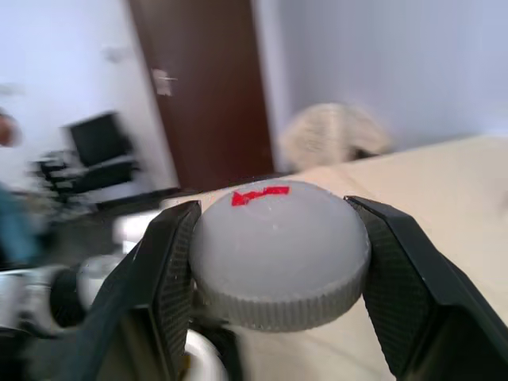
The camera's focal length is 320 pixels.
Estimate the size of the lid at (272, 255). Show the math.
Real span ≈ 4.6 cm
Opposite edges: (191, 249), (369, 263)
Span in pixels = √((369 - 191)² + (263 - 249)²) = 179 px
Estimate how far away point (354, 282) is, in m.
0.07
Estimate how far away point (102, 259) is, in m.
0.31
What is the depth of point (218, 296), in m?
0.07
